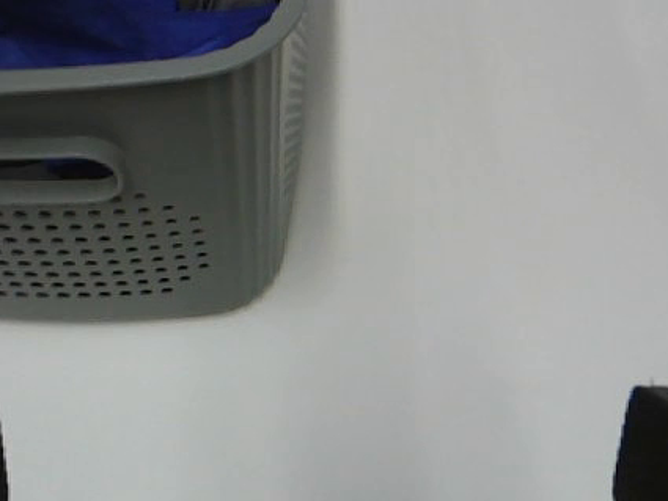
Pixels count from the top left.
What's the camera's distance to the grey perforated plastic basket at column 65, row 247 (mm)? 347 mm
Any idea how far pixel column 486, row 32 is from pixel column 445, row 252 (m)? 0.199 m
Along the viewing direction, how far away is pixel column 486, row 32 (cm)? 56.5 cm
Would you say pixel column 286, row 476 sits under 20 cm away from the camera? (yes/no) No
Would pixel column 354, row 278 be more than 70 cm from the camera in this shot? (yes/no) No
